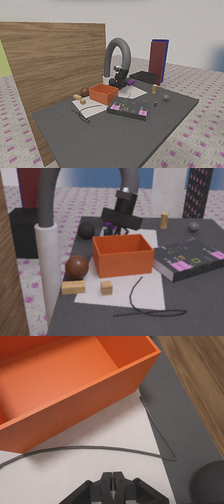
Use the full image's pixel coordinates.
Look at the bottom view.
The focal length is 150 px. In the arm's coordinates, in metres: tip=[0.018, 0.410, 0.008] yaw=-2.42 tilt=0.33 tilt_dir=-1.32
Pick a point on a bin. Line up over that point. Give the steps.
Bin: pixel (61, 373)
Spot straight below the gripper: (112, 477)
Gap right in the picture ≈ -0.062 m
Gap up in the picture ≈ 0.132 m
Picture right, in the arm's axes = (cos(yaw), sin(yaw)) = (cos(-2.42), sin(-2.42)) = (-0.751, -0.661)
Picture up, in the arm's axes = (-sin(yaw), cos(yaw)) = (0.661, -0.751)
Move = gap right × picture right + gap up × picture up = -0.062 × (-0.751, -0.661) + 0.132 × (0.661, -0.751) = (0.134, -0.058) m
Target = tip + move = (0.018, 0.410) + (0.134, -0.058) = (0.152, 0.352) m
Length of the move = √(0.134² + (-0.058)²) = 0.146 m
Already lined up (within 0.02 m)? 0.146 ≥ 0.02, so no
